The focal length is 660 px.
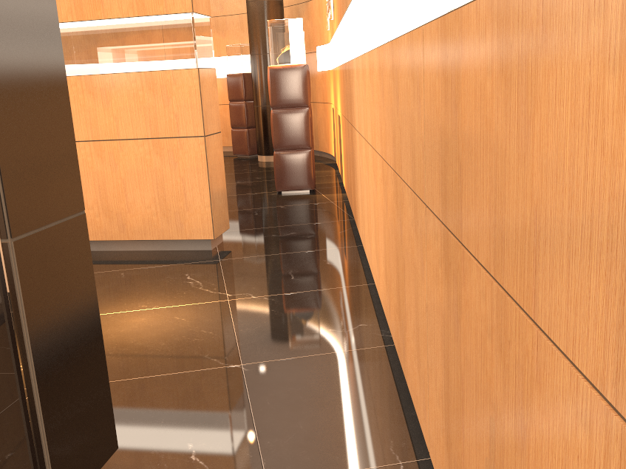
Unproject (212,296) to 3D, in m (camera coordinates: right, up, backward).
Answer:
(-0.65, -0.40, -4.21)

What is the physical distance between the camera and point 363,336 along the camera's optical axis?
11.2ft

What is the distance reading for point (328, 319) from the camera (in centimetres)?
369

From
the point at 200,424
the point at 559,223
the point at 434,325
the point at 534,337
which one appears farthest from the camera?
the point at 200,424

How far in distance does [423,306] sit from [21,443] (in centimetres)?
126

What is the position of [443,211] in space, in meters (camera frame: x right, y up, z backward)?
(0.34, 0.06, -1.69)

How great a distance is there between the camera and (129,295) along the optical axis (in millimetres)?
4316

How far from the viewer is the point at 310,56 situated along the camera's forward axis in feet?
36.9

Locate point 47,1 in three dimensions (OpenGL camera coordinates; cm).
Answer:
(-80, 70, -198)

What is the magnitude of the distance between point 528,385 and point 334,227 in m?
4.94

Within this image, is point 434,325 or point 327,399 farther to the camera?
point 327,399

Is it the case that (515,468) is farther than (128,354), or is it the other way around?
(128,354)

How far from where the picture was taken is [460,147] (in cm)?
145

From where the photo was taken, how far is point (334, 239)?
5513 millimetres

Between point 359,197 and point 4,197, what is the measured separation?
11.1ft

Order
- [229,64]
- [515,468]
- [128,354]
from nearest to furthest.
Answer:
[515,468]
[128,354]
[229,64]

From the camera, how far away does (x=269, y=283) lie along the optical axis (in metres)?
4.40

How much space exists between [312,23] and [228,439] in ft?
31.3

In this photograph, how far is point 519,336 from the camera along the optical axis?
1.09 meters

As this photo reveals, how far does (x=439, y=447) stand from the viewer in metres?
1.94

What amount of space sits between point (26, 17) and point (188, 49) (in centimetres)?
321

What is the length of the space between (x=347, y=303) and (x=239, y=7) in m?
9.81
